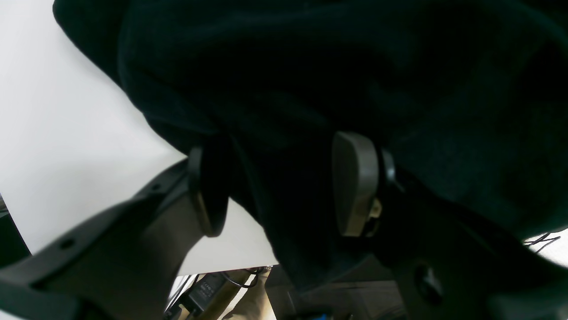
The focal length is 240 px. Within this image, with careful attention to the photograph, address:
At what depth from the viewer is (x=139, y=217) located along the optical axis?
6.6 centimetres

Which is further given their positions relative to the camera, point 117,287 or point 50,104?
point 50,104

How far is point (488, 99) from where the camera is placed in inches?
4.64

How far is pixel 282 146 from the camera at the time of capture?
0.419 ft

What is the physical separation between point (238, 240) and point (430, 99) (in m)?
0.16

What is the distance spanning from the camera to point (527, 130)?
0.390 feet

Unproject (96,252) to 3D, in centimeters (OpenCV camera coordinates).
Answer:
(-4.3, 2.0, 5.3)

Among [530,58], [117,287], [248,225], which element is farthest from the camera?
[248,225]

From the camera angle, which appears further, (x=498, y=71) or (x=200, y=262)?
(x=200, y=262)

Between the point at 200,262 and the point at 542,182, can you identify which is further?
the point at 200,262

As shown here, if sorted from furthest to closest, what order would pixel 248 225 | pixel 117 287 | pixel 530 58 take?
pixel 248 225 → pixel 530 58 → pixel 117 287

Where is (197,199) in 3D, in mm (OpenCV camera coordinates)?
(-32, 13, 84)

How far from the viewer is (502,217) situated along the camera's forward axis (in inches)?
4.66

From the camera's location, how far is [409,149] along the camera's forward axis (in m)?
0.12

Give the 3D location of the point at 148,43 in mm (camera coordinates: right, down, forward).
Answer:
(-76, -64, 129)

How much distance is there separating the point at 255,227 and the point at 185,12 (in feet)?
0.45

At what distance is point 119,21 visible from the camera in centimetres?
14.2

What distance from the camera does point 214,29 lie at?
4.80 inches

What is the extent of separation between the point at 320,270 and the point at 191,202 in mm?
84

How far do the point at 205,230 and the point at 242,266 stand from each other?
111 mm

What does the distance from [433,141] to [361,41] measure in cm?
6.4

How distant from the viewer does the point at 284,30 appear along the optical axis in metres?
0.11

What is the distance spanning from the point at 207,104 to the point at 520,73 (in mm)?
152
